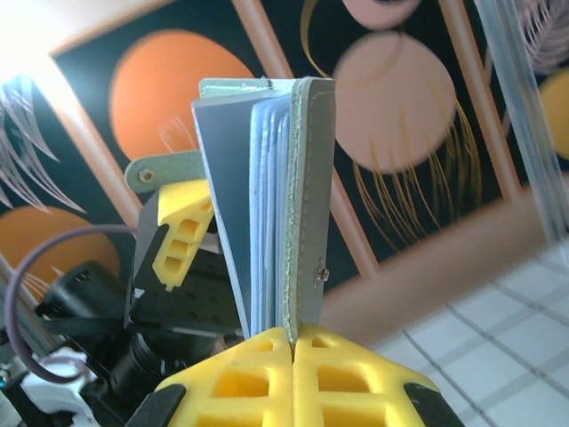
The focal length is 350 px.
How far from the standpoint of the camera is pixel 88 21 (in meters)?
0.561

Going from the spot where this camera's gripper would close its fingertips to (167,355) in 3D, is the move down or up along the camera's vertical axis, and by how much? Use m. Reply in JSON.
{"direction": "down", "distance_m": 0.061}

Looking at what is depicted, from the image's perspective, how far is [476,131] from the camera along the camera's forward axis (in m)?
0.707

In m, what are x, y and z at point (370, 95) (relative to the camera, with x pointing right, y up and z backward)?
(0.163, 0.230, -0.662)

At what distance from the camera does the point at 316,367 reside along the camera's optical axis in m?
0.069

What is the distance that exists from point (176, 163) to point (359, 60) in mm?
551

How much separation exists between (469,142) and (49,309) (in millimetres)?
747

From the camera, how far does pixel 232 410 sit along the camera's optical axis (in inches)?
2.26

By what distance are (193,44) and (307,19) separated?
0.204 metres

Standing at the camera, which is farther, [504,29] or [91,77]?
[504,29]

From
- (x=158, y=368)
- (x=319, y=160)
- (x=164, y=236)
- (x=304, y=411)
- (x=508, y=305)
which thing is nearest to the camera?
(x=304, y=411)

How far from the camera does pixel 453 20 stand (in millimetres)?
657

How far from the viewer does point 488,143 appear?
2.350ft

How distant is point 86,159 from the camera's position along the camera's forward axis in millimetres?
603

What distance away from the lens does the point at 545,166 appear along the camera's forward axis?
720 mm

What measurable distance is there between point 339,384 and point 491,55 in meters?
0.806

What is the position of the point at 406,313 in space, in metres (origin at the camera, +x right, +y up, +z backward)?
(0.256, -0.201, -0.732)

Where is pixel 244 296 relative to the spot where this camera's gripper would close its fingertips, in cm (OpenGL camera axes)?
(-1.5, 0.8, -2.3)

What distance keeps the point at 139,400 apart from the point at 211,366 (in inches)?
9.74

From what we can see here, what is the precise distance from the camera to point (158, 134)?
61.3 cm

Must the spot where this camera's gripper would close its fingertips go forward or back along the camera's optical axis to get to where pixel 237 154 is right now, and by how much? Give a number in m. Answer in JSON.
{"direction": "forward", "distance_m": 0.017}

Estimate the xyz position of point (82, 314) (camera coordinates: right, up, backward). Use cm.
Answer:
(-15.3, -7.4, -26.5)

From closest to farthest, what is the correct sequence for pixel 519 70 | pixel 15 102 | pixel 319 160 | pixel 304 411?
pixel 304 411
pixel 319 160
pixel 15 102
pixel 519 70

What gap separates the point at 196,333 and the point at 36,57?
0.585 meters

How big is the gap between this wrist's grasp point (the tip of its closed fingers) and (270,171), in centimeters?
4.7

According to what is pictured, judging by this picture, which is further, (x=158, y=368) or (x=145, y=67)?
(x=145, y=67)

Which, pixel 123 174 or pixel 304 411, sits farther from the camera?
pixel 123 174
